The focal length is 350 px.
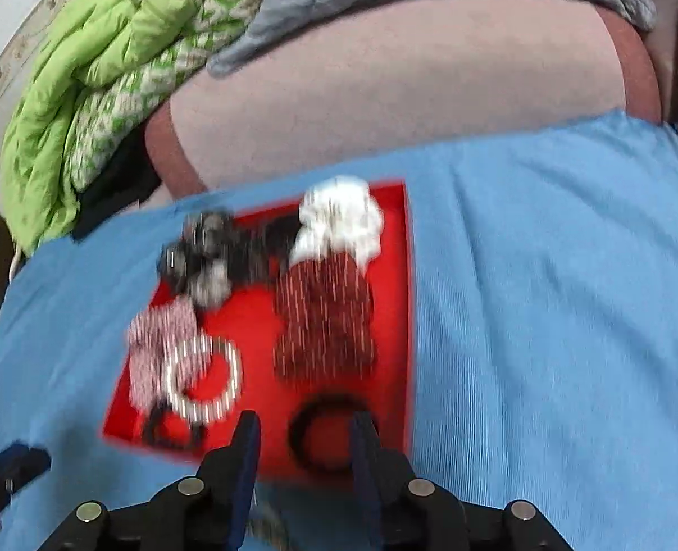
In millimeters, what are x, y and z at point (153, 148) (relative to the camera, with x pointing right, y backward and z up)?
(-284, -468, 215)

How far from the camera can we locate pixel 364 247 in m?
0.257

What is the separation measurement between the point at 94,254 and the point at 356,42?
1.680 feet

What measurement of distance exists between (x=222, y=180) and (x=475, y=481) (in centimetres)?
47.2

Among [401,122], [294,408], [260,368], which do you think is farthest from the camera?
[401,122]

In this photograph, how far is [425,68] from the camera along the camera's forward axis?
349 mm

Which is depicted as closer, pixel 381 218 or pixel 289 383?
pixel 289 383

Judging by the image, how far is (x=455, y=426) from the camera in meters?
0.179

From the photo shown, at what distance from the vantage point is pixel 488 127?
0.379 m

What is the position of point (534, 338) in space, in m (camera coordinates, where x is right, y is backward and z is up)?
(0.128, -0.196, -0.036)

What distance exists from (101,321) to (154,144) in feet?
0.941

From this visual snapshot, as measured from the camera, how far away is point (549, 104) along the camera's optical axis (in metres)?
0.339

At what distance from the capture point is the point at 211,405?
0.228m

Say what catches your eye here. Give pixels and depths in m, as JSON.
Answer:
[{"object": "red tray", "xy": [399, 303], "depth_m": 0.245}]

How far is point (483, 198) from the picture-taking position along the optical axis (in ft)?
0.958

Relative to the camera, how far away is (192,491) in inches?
2.53

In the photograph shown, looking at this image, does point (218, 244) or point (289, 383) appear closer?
point (289, 383)

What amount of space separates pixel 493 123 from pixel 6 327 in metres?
0.912
